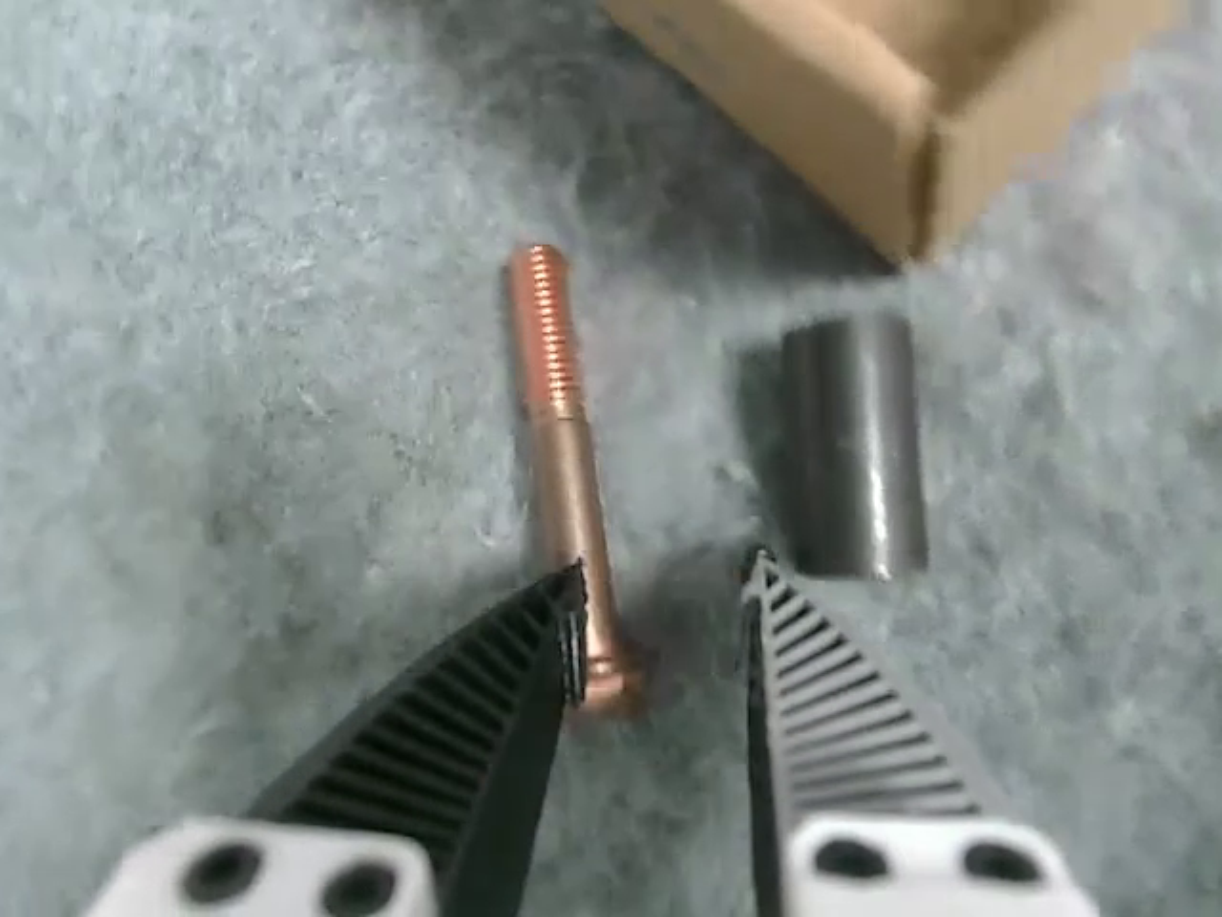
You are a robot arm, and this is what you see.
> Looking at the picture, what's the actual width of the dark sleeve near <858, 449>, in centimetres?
2.2 centimetres
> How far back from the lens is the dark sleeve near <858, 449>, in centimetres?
11.7 centimetres
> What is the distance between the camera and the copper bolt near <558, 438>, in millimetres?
136 millimetres
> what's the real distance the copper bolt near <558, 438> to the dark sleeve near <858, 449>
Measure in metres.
0.046 metres
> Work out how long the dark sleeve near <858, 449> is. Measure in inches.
1.4 inches
